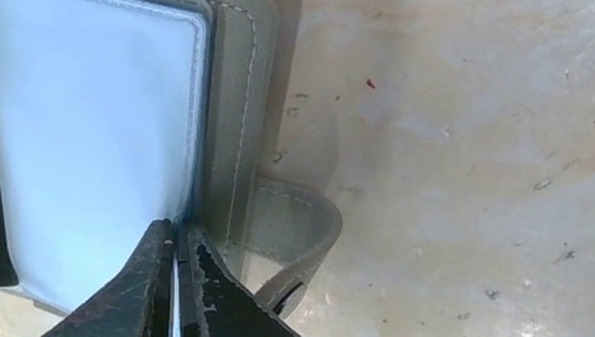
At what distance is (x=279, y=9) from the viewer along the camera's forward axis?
12.3 cm

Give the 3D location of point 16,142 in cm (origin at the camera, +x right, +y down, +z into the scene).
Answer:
(-6.7, -0.6, 14.3)

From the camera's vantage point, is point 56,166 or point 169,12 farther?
point 56,166

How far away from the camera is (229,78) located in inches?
5.01

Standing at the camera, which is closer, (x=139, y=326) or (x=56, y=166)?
(x=139, y=326)

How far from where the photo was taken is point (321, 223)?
0.475 feet

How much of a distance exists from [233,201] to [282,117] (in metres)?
0.023

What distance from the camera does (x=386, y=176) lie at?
0.137m

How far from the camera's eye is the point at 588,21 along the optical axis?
114 mm

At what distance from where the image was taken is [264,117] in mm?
134

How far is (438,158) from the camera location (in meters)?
0.132

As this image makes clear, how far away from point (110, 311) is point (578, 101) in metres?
0.089

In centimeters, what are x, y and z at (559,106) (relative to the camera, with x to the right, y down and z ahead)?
(4.6, -1.1, 12.3)

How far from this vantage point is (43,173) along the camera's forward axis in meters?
0.146

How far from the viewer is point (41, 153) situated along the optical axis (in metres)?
0.143

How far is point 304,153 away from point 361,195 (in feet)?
0.050

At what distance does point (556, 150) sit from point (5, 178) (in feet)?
0.402

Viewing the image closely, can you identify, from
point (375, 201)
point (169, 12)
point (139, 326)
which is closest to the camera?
point (139, 326)

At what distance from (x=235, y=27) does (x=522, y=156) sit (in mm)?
60

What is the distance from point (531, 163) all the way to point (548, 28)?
0.027 meters

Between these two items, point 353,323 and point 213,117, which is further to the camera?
point 353,323

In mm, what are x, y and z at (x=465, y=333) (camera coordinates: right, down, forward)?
(37, 37, 153)

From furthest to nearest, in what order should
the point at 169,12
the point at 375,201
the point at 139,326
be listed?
the point at 375,201 → the point at 169,12 → the point at 139,326
